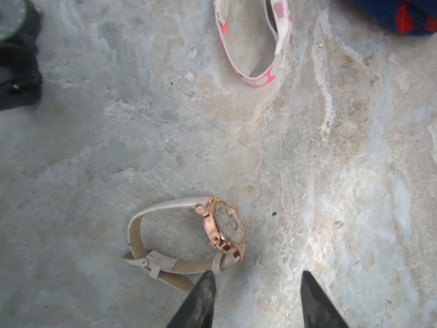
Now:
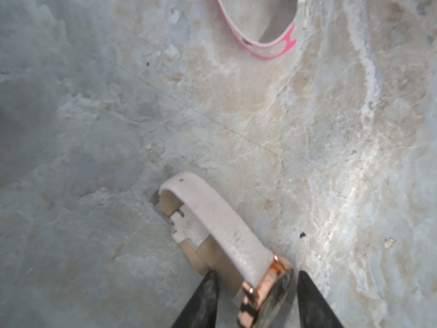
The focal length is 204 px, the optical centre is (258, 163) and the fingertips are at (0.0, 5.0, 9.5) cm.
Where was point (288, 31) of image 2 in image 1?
[268, 70]
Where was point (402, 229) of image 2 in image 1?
[348, 216]
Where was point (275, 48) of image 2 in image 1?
[260, 80]
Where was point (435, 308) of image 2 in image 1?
[371, 277]
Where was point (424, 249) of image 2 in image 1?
[364, 231]
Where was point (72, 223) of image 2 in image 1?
[105, 192]
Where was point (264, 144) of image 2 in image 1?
[250, 146]
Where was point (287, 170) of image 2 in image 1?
[266, 166]
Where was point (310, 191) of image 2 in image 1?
[281, 182]
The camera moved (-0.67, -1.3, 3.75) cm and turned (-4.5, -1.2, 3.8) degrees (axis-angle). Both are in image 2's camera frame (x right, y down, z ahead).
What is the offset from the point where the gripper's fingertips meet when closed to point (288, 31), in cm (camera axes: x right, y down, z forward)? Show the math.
Same point in image 1: (268, 70)
Lens distortion: small
Without the rotation = (268, 70) rotated by (4.5, 1.2, -3.8) degrees = (266, 49)
Disparity in x = 266 − 288 = -22 px
Pixels from centre = 266 − 258 = 8 px
Depth = (focal length × move right − pixels from centre × move ahead) ÷ disparity = (204 × (-0.67) − 8 × 3.75) ÷ (-22) = (-136.68 − 30) ÷ (-22) = -166.68 ÷ (-22) = 7.6 cm
Right of the camera ≈ 1.1 cm
Down from the camera ≈ -4.6 cm
Offset = (right, down, depth) − fingertips = (1.1, -4.6, 7.6) − (0.0, 5.0, 9.5) = (1.1, -9.6, -1.9) cm
Is that point where the fingertips would close? no
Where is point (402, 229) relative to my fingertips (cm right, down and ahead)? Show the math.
Same point in image 1: (348, 216)
Lens distortion: small
Without the rotation = (348, 216) rotated by (4.5, 1.2, -3.8) degrees = (354, 194)
Disparity in x = 354 − 402 = -48 px
Pixels from centre = 354 − 258 = 96 px
Depth = (focal length × move right − pixels from centre × move ahead) ÷ disparity = (204 × (-0.67) − 96 × 3.75) ÷ (-48) = (-136.68 − 360) ÷ (-48) = -496.68 ÷ (-48) = 10.3 cm
Right of the camera ≈ 7.3 cm
Down from the camera ≈ 3.2 cm
Offset = (right, down, depth) − fingertips = (7.3, 3.2, 10.3) − (0.0, 5.0, 9.5) = (7.3, -1.8, 0.8) cm
Is that point where the fingertips would close? no
